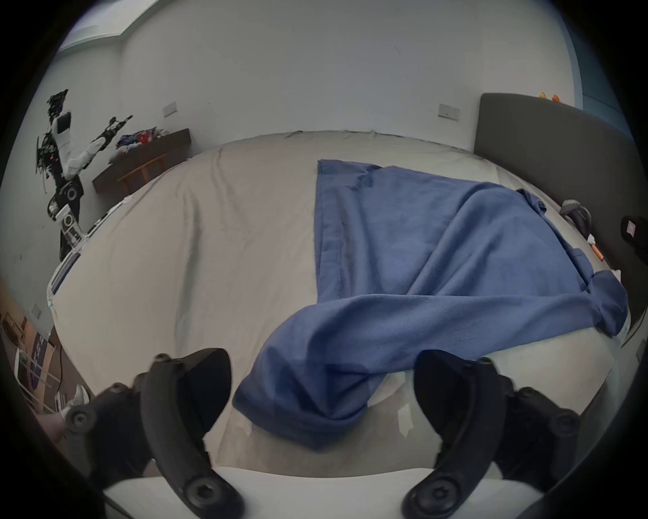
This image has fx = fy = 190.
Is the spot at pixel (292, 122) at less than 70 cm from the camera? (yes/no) no
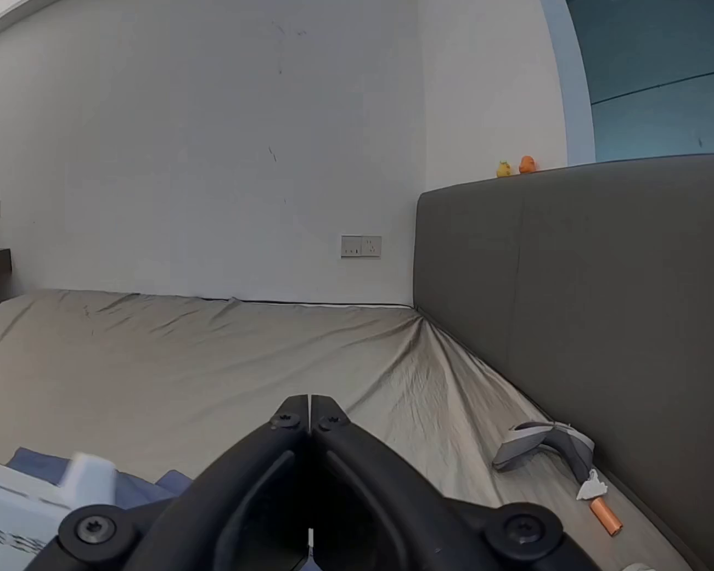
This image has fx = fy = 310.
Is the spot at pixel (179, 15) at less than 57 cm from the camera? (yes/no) no
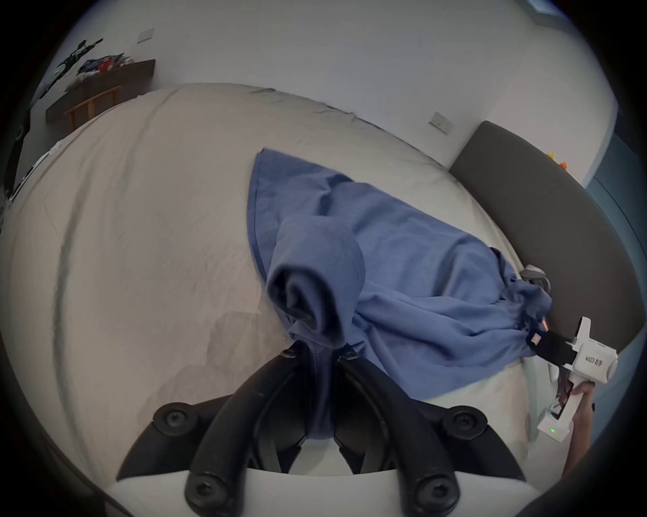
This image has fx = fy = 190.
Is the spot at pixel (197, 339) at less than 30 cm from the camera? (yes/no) yes
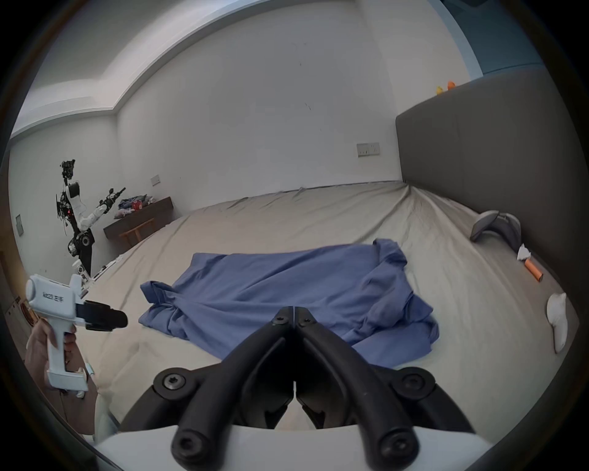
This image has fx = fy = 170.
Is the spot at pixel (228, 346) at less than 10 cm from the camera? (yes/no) no
